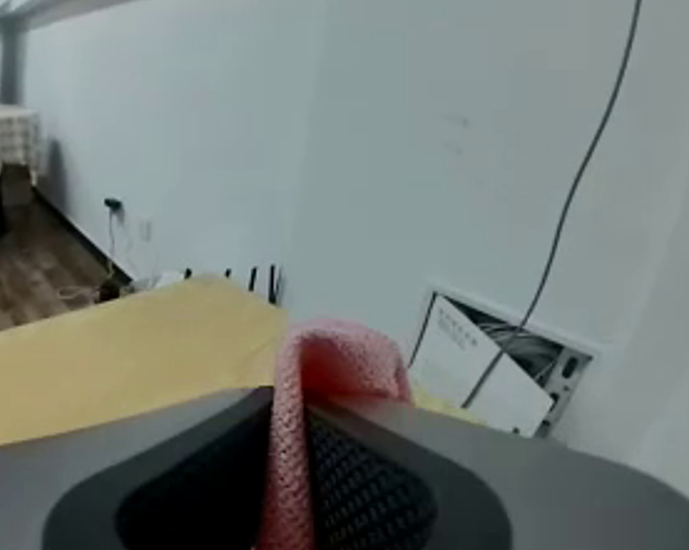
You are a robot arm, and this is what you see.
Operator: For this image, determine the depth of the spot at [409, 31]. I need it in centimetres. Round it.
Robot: Around 57 cm.
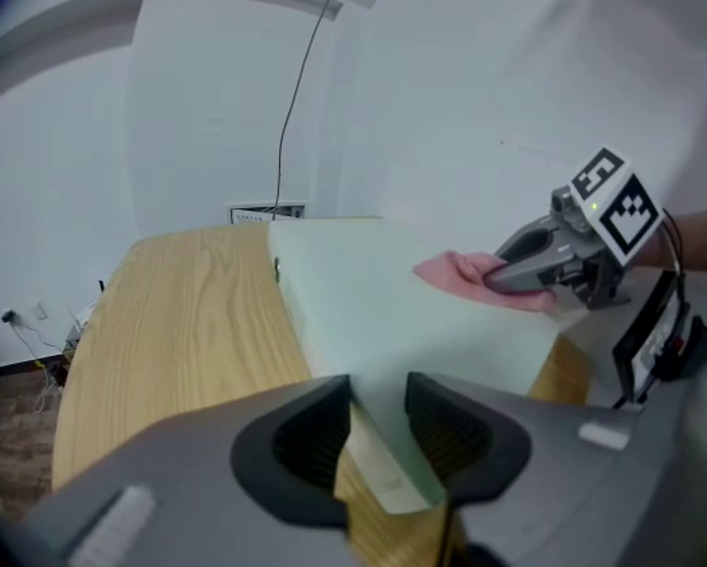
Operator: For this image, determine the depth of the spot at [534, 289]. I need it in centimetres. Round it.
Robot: Around 16 cm.
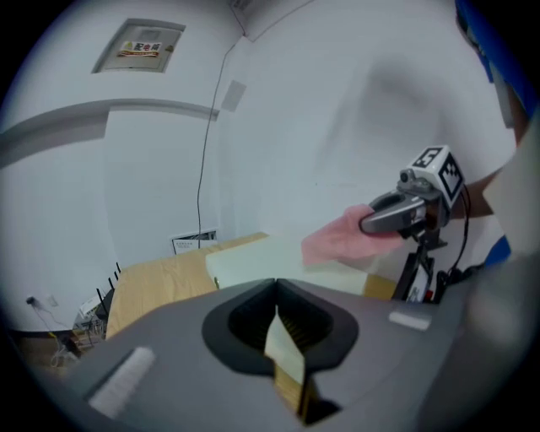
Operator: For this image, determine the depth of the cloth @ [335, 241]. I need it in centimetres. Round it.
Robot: Around 20 cm.
